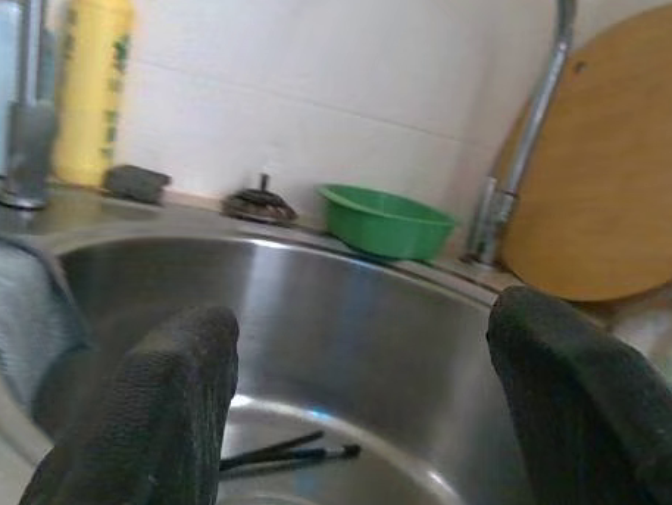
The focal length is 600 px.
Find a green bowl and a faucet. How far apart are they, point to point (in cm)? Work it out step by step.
Green bowl: at (387, 224), depth ≈ 52.4 cm
Faucet: at (500, 190), depth ≈ 58.2 cm
Gap in the image plane ≈ 12.4 cm
Depth gap = 58.2 - 52.4 = 5.8 cm
Distance = √(gap in the image plane² + depth gap²) = √(12.4² + 5.8²) = 13.7 cm
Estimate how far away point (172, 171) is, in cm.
57.5
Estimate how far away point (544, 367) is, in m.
0.079
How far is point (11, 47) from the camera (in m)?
0.441
